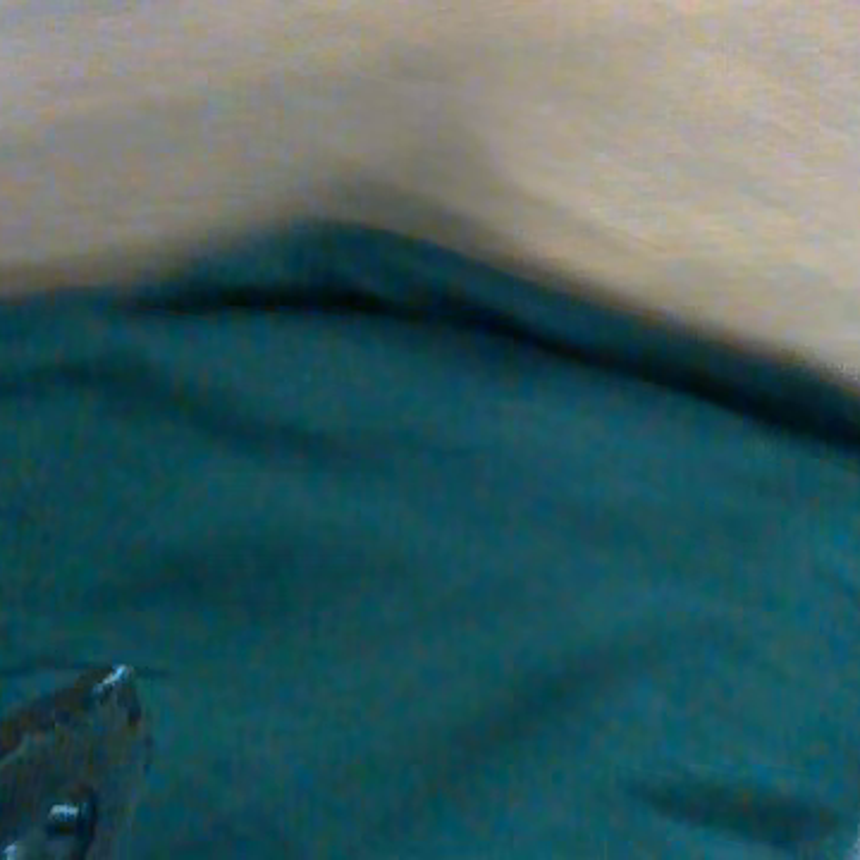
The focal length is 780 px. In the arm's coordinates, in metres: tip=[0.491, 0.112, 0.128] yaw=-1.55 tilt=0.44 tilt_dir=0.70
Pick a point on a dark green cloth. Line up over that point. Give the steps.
Dark green cloth: at (505, 553)
Going straight down, the gripper lands at: (643, 508)
Gap right in the picture ≈ -0.042 m
Gap up in the picture ≈ -0.017 m
Picture right, in the arm's axes = (cos(yaw), sin(yaw)) = (cos(-1.55), sin(-1.55)) = (0.021, -1.000)
Picture up, in the arm's axes = (-sin(yaw), cos(yaw)) = (1.000, 0.021)
Move = gap right × picture right + gap up × picture up = -0.042 × (0.021, -1.000) + (-0.017) × (1.000, 0.021) = (-0.018, 0.042) m
Target = tip + move = (0.491, 0.112) + (-0.018, 0.042) = (0.473, 0.154) m
Length of the move = √((-0.018)² + 0.042²) = 0.046 m
Lined up before the move (within 0.02 m)? 0.046 ≥ 0.02, so no
